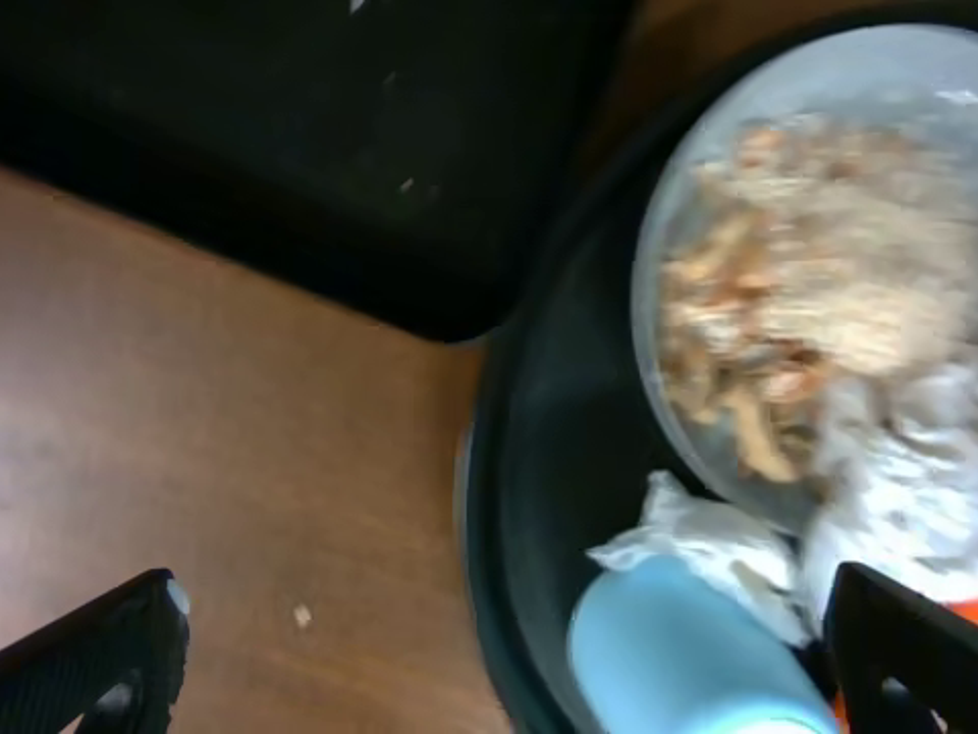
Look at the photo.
Question: How far apart sideways are the gripper tips and the round black tray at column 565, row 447, and in what direction? (Unit: centimeters)
Answer: Right: 2.1 cm.

Question: Would moving the gripper 9.1 cm in its pointing direction leave it still before the round black tray? (yes/no)
Answer: Yes.

